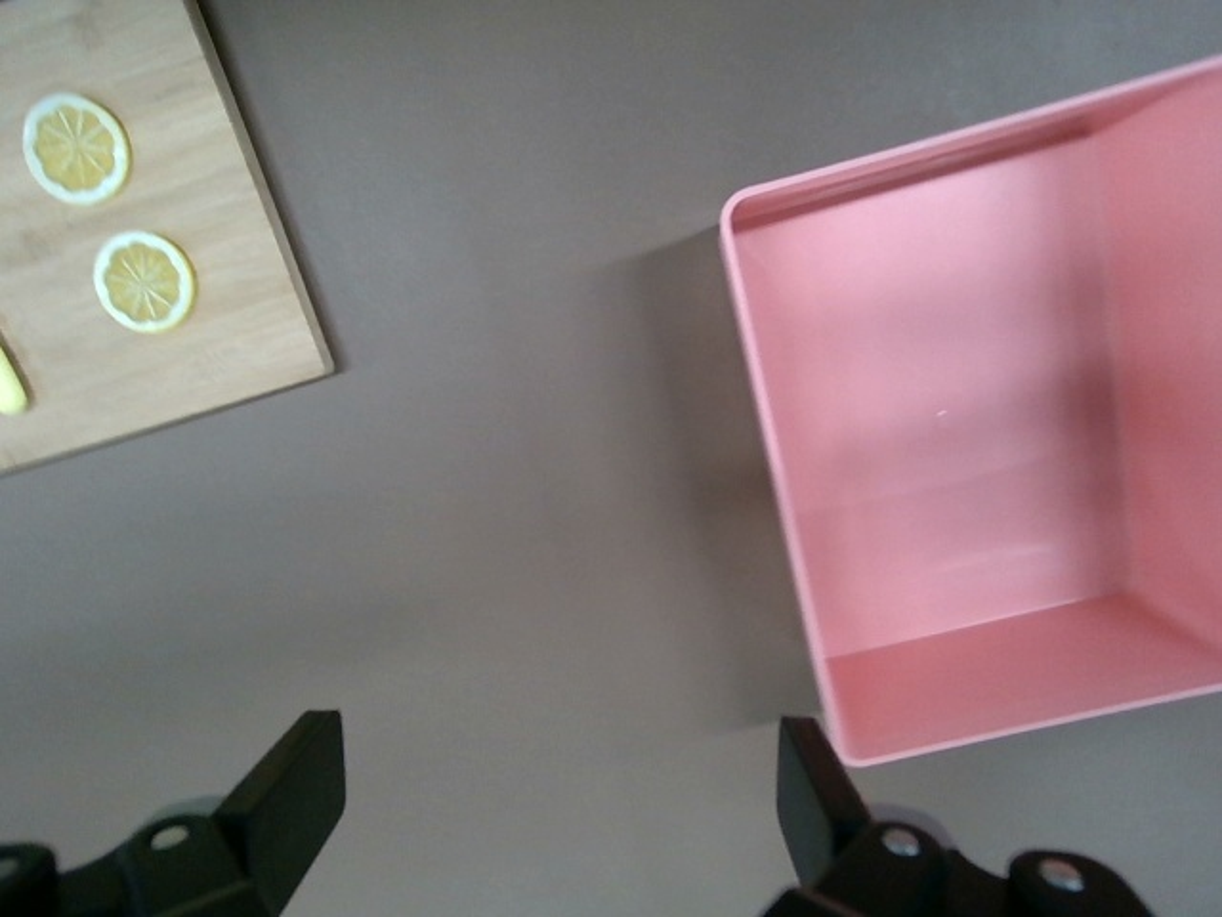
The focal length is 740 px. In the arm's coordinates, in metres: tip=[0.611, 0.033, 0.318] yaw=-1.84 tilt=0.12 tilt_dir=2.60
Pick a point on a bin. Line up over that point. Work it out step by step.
Bin: pixel (953, 478)
Going straight down, the gripper lands at: (610, 439)
Error right in the picture ≈ 0.222 m
Error up in the picture ≈ -0.027 m
Picture right, in the arm's axes = (cos(yaw), sin(yaw)) = (cos(-1.84), sin(-1.84)) = (-0.266, -0.964)
Picture up, in the arm's axes = (-sin(yaw), cos(yaw)) = (0.964, -0.266)
Move = error right × picture right + error up × picture up = 0.222 × (-0.266, -0.964) + (-0.027) × (0.964, -0.266) = (-0.085, -0.207) m
New position = tip + move = (0.611, 0.033) + (-0.085, -0.207) = (0.526, -0.174) m
Distance to move = √((-0.085)² + (-0.207)²) = 0.224 m
Already lined up (within 0.02 m)? 0.224 ≥ 0.02, so no
